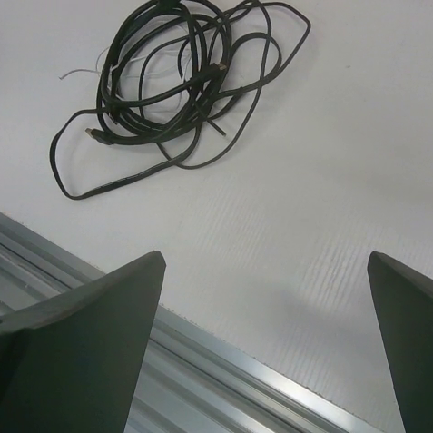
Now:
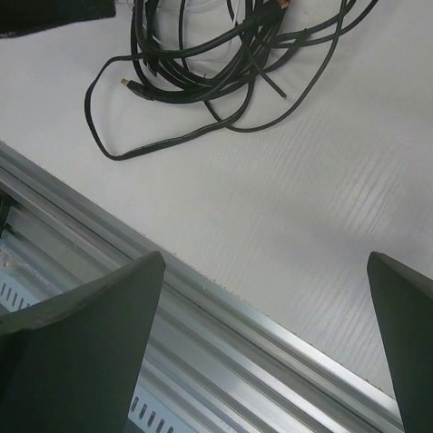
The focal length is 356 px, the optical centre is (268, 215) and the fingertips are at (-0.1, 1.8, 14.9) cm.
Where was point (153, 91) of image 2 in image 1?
[113, 136]
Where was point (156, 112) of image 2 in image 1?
[114, 156]
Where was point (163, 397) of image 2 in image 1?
out of view
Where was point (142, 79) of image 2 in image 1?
[104, 127]
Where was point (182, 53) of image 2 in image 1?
[140, 102]
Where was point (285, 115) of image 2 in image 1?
[224, 152]
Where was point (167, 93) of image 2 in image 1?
[125, 138]
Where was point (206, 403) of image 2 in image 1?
out of view
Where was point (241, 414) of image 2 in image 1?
out of view
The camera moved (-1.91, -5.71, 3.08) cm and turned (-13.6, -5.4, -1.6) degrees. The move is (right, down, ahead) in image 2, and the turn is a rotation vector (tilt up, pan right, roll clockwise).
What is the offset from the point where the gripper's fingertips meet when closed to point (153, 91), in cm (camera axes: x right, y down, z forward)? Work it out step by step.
Match in image 1: (113, 136)
Lens distortion: small
Without the rotation = (113, 136) rotated by (13.6, 5.4, 1.6) degrees = (144, 41)
Shift in y = 41 - 91 = -50 px
Pixels from centre = 41 - 215 = -174 px
Depth = (focal length * move down - pixels from centre * move ahead) / shift = (356 * (-5.71) - (-174) * 3.08) / (-50) = (-2032.76 - (-535.92)) / (-50) = -1496.84 / (-50) = 29.9 cm
Right of the camera = (x - centre x) * depth / focal length = (153 - 268) * 29.9 / 356 = -9.7 cm
Down from the camera = (y - centre y) * depth / focal length = (91 - 215) * 29.9 / 356 = -10.4 cm
From the fingertips = (right, down, depth) - fingertips = (-9.7, -10.4, 29.9) - (-0.1, 1.8, 14.9) = (-9.6, -12.2, 15.0) cm
Between the fingers? no
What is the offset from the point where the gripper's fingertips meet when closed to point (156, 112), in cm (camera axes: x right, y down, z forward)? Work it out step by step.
Match in image 1: (114, 156)
Lens distortion: small
Without the rotation = (114, 156) rotated by (13.6, 5.4, 1.6) degrees = (146, 64)
Shift in y = 64 - 112 = -48 px
Pixels from centre = 64 - 215 = -151 px
Depth = (focal length * move down - pixels from centre * move ahead) / shift = (356 * (-5.71) - (-151) * 3.08) / (-48) = (-2032.76 - (-465.08)) / (-48) = -1567.68 / (-48) = 32.7 cm
Right of the camera = (x - centre x) * depth / focal length = (156 - 268) * 32.7 / 356 = -10.3 cm
Down from the camera = (y - centre y) * depth / focal length = (112 - 215) * 32.7 / 356 = -9.5 cm
From the fingertips = (right, down, depth) - fingertips = (-10.3, -9.5, 32.7) - (-0.1, 1.8, 14.9) = (-10.2, -11.3, 17.8) cm
Between the fingers? no
